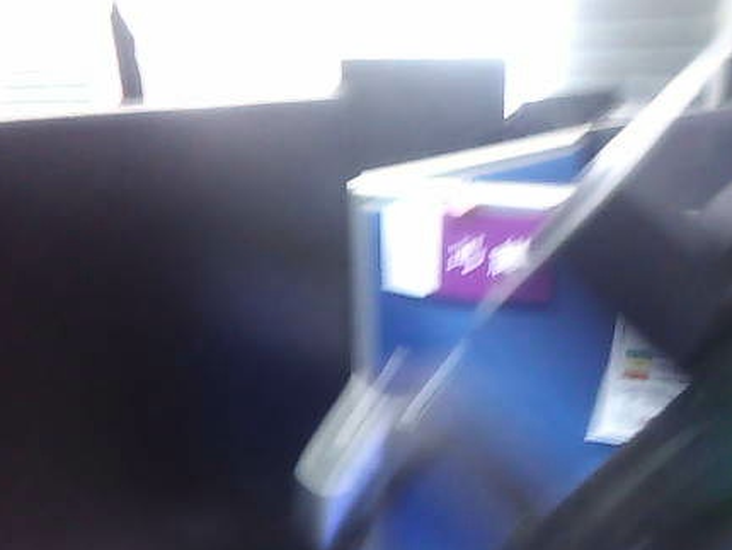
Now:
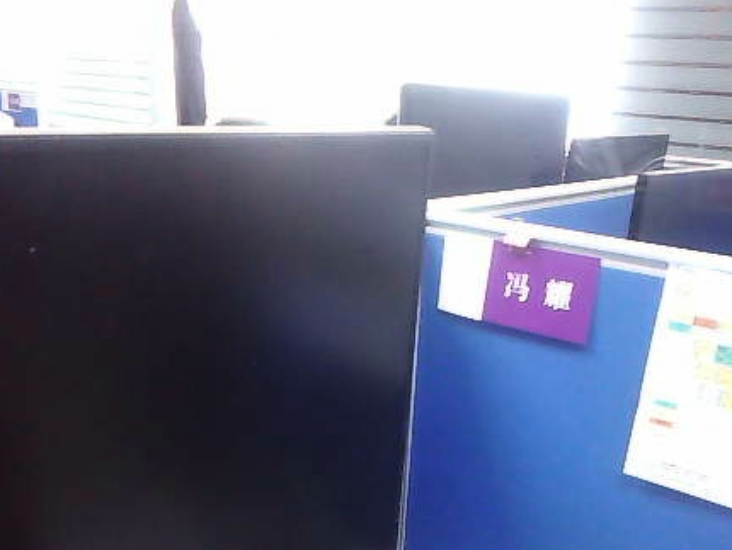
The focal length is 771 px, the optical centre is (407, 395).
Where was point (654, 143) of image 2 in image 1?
[603, 100]
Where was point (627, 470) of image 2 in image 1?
[591, 436]
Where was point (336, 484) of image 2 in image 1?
[288, 480]
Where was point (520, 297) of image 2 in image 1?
[469, 265]
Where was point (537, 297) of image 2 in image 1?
[486, 264]
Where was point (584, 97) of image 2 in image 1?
[532, 59]
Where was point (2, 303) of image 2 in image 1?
out of view
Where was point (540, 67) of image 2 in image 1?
[479, 33]
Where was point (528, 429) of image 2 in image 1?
[492, 403]
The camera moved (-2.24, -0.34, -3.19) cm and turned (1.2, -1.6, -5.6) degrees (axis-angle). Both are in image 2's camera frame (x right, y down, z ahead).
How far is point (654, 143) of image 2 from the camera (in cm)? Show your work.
Same point in image 1: (603, 100)
Lens distortion: small
Without the rotation = (603, 100) rotated by (-1.2, 1.6, 5.6) degrees = (652, 138)
Disparity in y = 138 - 143 = -5 px, too small to triangulate
Depth ~ 173.8 cm
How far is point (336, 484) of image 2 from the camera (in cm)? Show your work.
Same point in image 1: (288, 480)
Lens distortion: small
Without the rotation = (288, 480) rotated by (-1.2, 1.6, 5.6) degrees = (301, 485)
Disparity in x = 301 - 336 = -35 px
Pixels from centre = 301 - 407 = -106 px
Depth = (focal length * move right - pixels from centre * move ahead) / disparity = (771 * (-2.24) - (-106) * (-3.19)) / (-35) = (-1727.04 - 338.14) / (-35) = -2065.18 / (-35) = 59.0 cm
